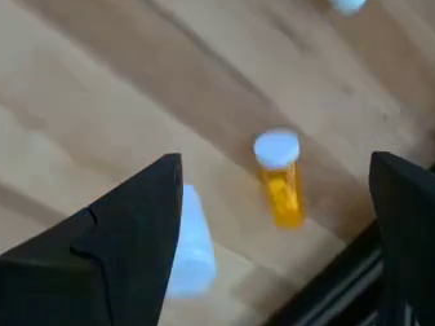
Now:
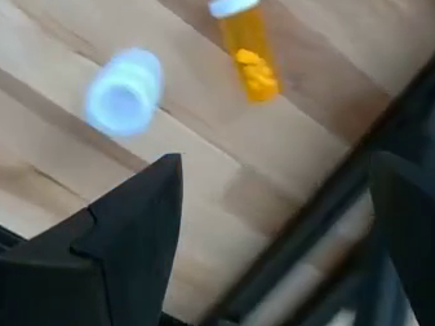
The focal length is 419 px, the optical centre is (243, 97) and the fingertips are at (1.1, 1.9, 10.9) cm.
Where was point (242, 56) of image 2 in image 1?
[273, 185]
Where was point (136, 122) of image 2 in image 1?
[203, 282]
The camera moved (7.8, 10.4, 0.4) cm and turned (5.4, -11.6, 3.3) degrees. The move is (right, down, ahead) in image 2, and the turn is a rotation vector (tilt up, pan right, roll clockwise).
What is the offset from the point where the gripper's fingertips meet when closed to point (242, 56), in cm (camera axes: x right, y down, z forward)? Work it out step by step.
In image 1: (273, 185)
Lens distortion: small
Without the rotation = (273, 185) rotated by (-5.4, 11.6, -3.3) degrees = (369, 227)
Parallax in y = 227 - 56 = 171 px
Pixels from centre = 227 - 97 = 130 px
Depth = (focal length × move down - pixels from centre × move ahead) / parallax = (419 × 10.4 - 130 × 0.4) / 171 = (4357.6 - 52) / 171 = 4305.6 / 171 = 25.2 cm
Right of the camera = (x - centre x) × depth / focal length = (242 - 243) × 25.2 / 419 = -0.1 cm
Down from the camera = (y - centre y) × depth / focal length = (56 - 97) × 25.2 / 419 = -2.5 cm
Offset = (right, down, depth) - fingertips = (-0.1, -2.5, 25.2) - (1.1, 1.9, 10.9) = (-1.2, -4.4, 14.3) cm
Between the fingers? no
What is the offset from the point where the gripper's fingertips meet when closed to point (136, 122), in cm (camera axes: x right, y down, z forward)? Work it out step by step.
In image 1: (203, 282)
Lens distortion: small
Without the rotation = (203, 282) rotated by (-5.4, 11.6, -3.3) degrees = (301, 332)
Parallax in y = 332 - 122 = 210 px
Pixels from centre = 332 - 97 = 235 px
Depth = (focal length × move down - pixels from centre × move ahead) / parallax = (419 × 10.4 - 235 × 0.4) / 210 = (4357.6 - 94) / 210 = 4263.6 / 210 = 20.3 cm
Right of the camera = (x - centre x) × depth / focal length = (136 - 243) × 20.3 / 419 = -5.2 cm
Down from the camera = (y - centre y) × depth / focal length = (122 - 97) × 20.3 / 419 = 1.2 cm
Offset = (right, down, depth) - fingertips = (-5.2, 1.2, 20.3) - (1.1, 1.9, 10.9) = (-6.3, -0.7, 9.4) cm
Between the fingers? no
